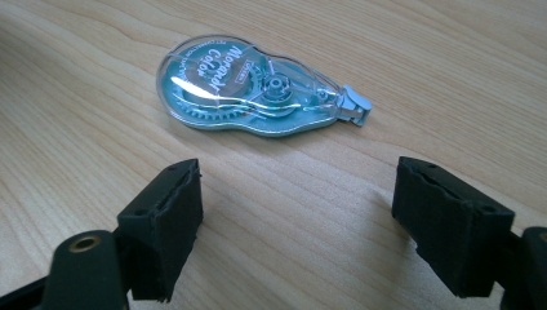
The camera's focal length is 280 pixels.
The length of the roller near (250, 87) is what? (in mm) 92 mm
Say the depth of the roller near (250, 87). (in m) 0.120 m
